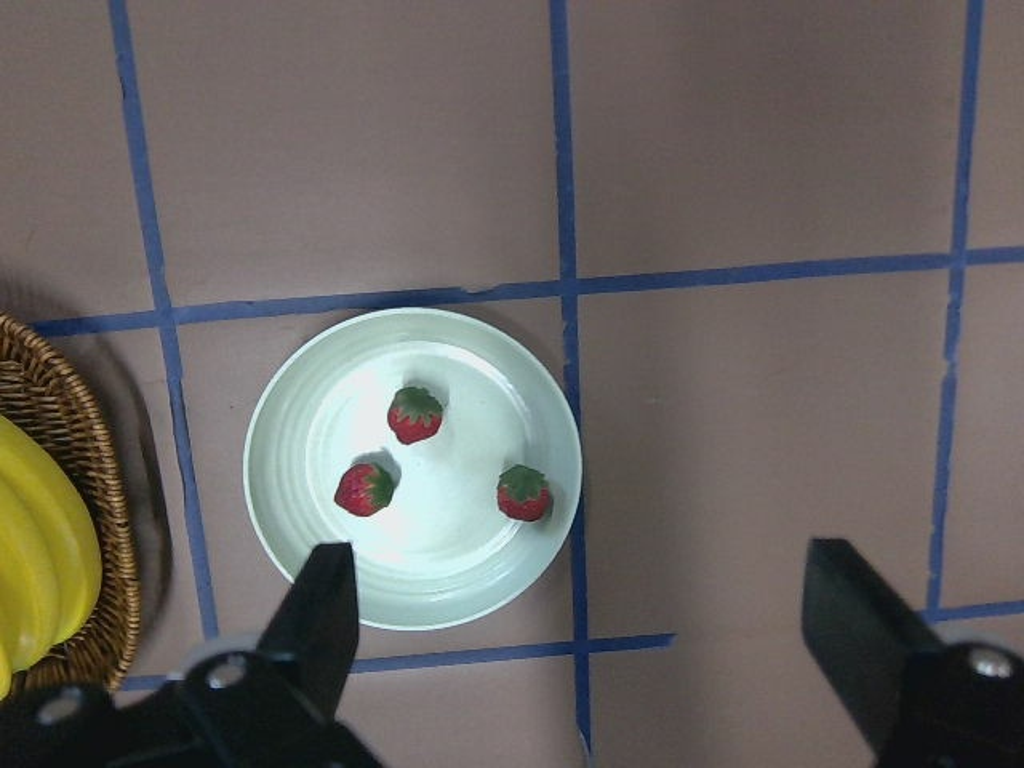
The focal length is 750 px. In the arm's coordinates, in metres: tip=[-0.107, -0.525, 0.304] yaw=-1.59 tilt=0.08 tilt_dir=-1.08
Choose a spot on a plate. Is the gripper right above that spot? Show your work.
Plate: at (442, 559)
Going straight down, the gripper lands at: (522, 367)
Error right in the picture ≈ -0.053 m
Error up in the picture ≈ -0.123 m
Picture right, in the arm's axes = (cos(yaw), sin(yaw)) = (cos(-1.59), sin(-1.59)) = (-0.019, -1.000)
Picture up, in the arm's axes = (-sin(yaw), cos(yaw)) = (1.000, -0.019)
Move = error right × picture right + error up × picture up = -0.053 × (-0.019, -1.000) + (-0.123) × (1.000, -0.019) = (-0.122, 0.055) m
New position = tip + move = (-0.107, -0.525) + (-0.122, 0.055) = (-0.229, -0.470) m
Length of the move = √((-0.122)² + 0.055²) = 0.134 m
Lined up (within 0.02 m)? 0.134 ≥ 0.02, so no
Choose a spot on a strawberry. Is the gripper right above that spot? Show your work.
Strawberry: at (524, 492)
Going straight down, the gripper lands at: (522, 367)
Error right in the picture ≈ -0.001 m
Error up in the picture ≈ -0.072 m
Picture right, in the arm's axes = (cos(yaw), sin(yaw)) = (cos(-1.59), sin(-1.59)) = (-0.019, -1.000)
Picture up, in the arm's axes = (-sin(yaw), cos(yaw)) = (1.000, -0.019)
Move = error right × picture right + error up × picture up = -0.001 × (-0.019, -1.000) + (-0.072) × (1.000, -0.019) = (-0.072, 0.002) m
New position = tip + move = (-0.107, -0.525) + (-0.072, 0.002) = (-0.179, -0.523) m
Length of the move = √((-0.072)² + 0.002²) = 0.072 m
Lined up (within 0.02 m)? 0.072 ≥ 0.02, so no
